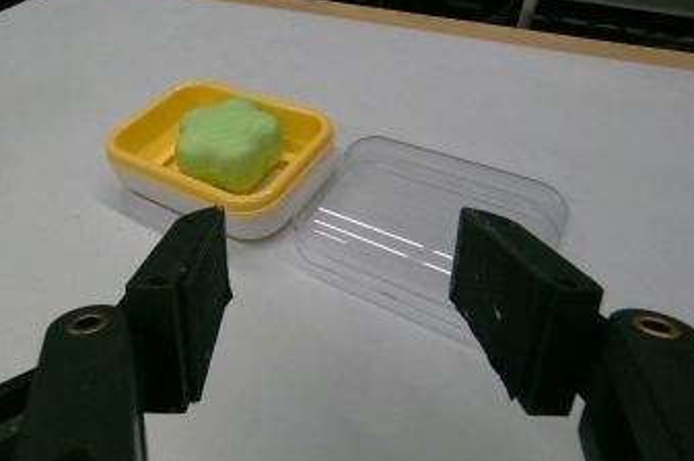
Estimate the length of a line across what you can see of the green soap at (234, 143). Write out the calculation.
Actual size ≈ 6.2 cm
Endpoints: (182, 124), (279, 160)
Size in the image = √((279 - 182)² + (160 - 124)²) = 103 px
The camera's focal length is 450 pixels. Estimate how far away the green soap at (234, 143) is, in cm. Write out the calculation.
Distance = focal length × actual size / size in the image = 450 × 6.2 / 103 = 27.1 cm
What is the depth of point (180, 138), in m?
0.261
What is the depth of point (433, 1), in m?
1.696
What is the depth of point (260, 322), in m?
0.224
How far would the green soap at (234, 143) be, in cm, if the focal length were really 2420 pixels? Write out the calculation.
Distance = focal length × actual size / size in the image = 2420 × 6.2 / 103 = 145.7 cm
